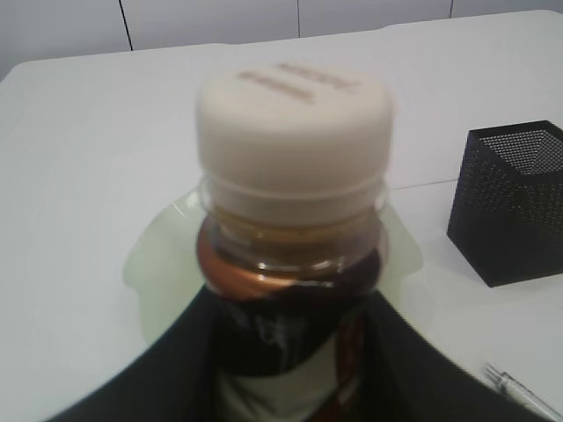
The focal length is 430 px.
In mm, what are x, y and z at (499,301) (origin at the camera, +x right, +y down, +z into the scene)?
(172, 83, 346)

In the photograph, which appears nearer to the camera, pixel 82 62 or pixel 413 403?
pixel 413 403

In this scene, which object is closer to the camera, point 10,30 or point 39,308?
point 39,308

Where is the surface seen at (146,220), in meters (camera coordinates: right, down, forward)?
(-0.142, 0.024, 0.455)

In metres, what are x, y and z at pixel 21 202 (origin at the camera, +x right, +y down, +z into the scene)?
(-0.294, 0.006, 0.493)

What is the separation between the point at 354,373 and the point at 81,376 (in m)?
0.28

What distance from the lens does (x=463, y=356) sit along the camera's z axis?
0.31 m

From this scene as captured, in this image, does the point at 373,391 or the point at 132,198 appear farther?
the point at 132,198

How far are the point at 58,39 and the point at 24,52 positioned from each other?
79mm

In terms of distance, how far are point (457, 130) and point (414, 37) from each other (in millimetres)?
426

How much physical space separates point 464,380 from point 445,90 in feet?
2.25

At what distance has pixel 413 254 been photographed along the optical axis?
318 mm

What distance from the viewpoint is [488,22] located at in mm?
991

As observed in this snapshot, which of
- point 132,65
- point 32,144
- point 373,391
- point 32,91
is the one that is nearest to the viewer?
point 373,391

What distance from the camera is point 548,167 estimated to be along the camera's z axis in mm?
359

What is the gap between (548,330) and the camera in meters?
0.32

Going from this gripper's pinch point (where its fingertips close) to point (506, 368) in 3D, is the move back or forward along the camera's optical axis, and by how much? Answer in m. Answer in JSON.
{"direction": "forward", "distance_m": 0.178}

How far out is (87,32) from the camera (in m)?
0.93

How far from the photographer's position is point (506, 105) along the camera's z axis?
63.4 cm

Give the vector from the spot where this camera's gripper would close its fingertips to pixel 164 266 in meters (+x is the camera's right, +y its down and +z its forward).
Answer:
(-0.093, 0.023, 0.217)

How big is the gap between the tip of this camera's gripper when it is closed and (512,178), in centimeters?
25.2

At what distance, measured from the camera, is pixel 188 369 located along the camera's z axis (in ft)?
0.25

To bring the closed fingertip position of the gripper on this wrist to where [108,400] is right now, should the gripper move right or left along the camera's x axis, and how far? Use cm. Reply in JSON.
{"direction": "left", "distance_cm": 2.9}

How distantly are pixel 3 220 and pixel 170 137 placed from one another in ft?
0.74

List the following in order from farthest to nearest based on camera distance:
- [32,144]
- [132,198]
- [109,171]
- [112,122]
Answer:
1. [112,122]
2. [32,144]
3. [109,171]
4. [132,198]

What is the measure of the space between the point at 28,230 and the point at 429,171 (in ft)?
1.45

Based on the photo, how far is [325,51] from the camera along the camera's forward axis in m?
0.87
